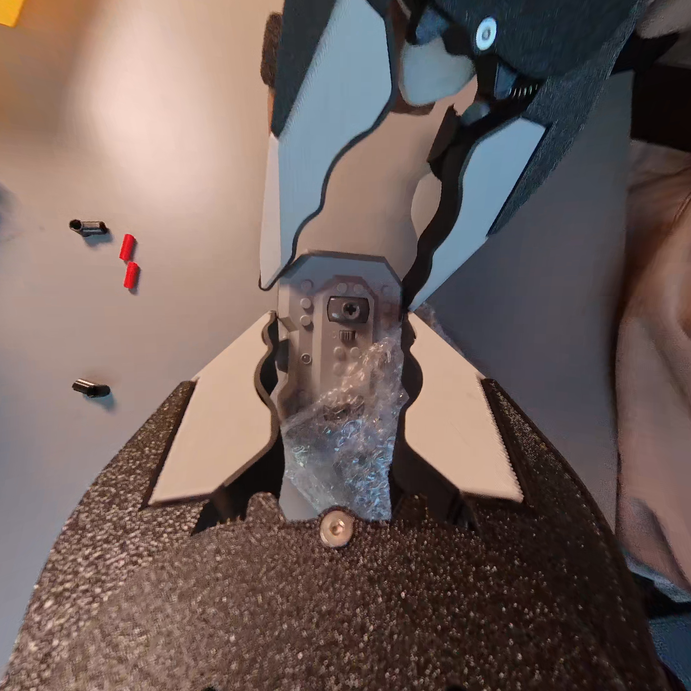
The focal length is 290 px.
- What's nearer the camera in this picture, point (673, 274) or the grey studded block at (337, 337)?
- the grey studded block at (337, 337)
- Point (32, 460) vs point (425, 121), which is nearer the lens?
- point (32, 460)
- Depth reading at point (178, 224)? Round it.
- 7 in
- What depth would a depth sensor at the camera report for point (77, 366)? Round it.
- 7 in
